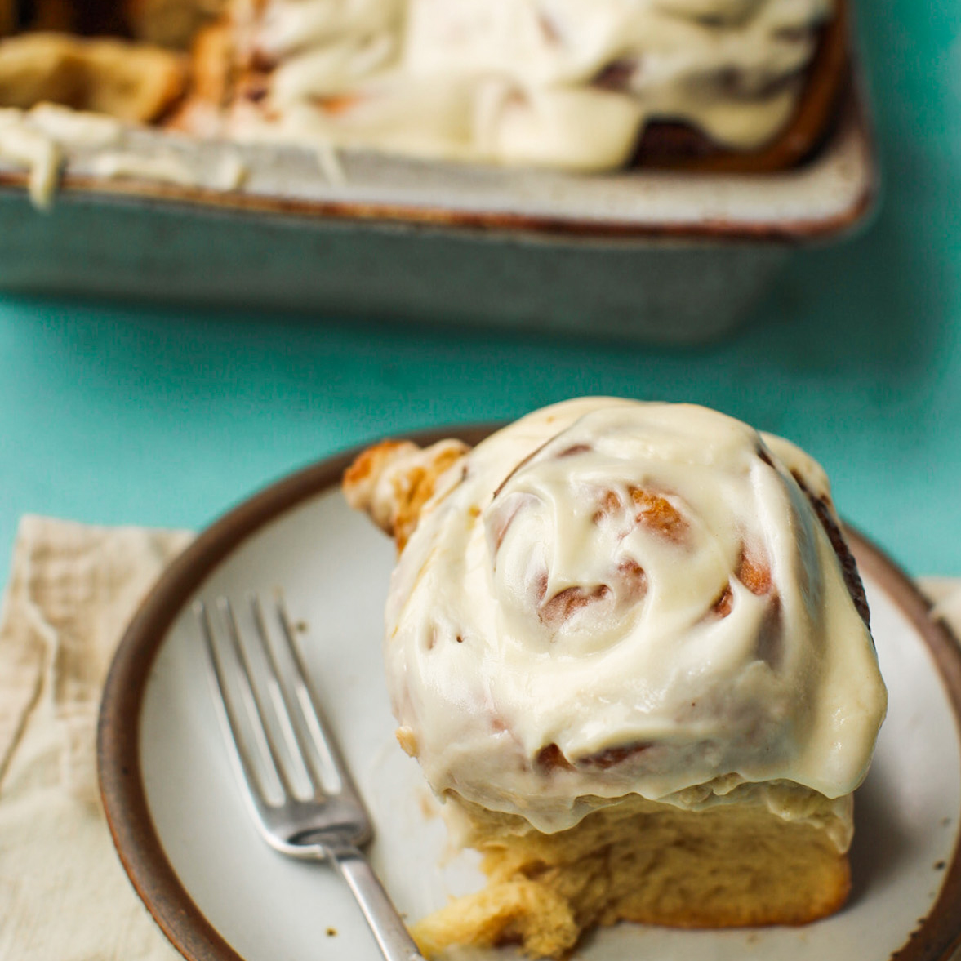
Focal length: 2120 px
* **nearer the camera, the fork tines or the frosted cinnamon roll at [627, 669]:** the frosted cinnamon roll
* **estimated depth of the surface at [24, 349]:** 0.534 m
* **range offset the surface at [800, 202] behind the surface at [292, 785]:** 0.092 m
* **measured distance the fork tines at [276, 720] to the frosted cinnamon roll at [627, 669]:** 0.093 m
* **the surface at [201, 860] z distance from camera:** 0.382 m
